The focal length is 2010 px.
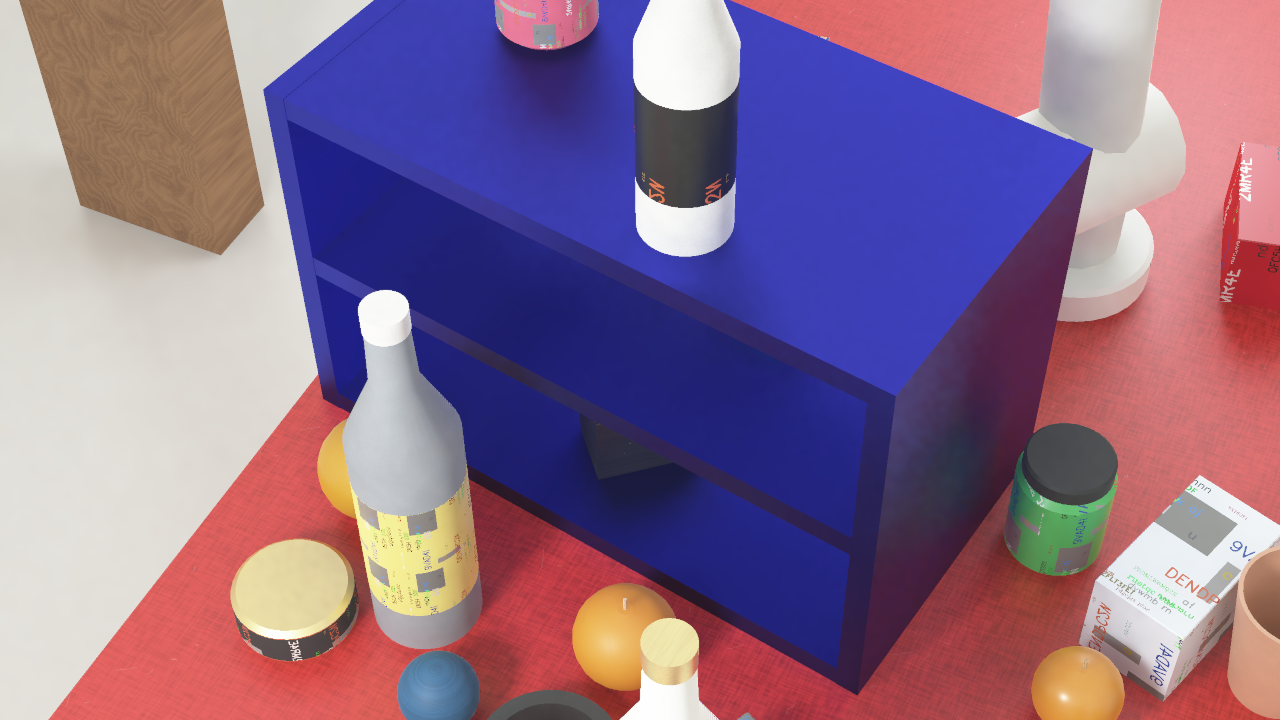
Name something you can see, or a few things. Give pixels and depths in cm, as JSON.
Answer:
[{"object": "box", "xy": [1176, 587], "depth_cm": 132.0}, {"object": "jar", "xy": [1061, 499], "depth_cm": 135.5}]

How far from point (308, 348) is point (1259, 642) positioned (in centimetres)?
144.4

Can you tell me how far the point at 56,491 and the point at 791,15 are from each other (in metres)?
1.05

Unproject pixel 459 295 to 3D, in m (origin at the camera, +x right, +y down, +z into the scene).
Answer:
(-0.125, -0.045, 1.384)

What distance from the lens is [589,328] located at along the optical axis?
136.2 centimetres

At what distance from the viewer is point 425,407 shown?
4.052ft

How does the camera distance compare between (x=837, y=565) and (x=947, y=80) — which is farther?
(x=947, y=80)

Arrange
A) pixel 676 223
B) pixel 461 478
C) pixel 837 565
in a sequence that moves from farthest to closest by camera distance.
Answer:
pixel 837 565 → pixel 461 478 → pixel 676 223

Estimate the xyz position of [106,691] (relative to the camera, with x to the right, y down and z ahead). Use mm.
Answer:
(-362, 225, 1363)

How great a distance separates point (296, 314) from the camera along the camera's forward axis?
250.4 cm

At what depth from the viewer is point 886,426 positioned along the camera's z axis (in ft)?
3.77

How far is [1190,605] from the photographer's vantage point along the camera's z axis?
4.298ft

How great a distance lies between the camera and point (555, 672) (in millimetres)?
1369

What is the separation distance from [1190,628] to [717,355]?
0.35m

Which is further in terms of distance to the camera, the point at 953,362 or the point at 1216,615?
the point at 1216,615

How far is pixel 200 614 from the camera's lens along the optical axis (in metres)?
1.41

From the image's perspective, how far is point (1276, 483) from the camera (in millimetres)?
1473

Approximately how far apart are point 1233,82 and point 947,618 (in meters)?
0.65
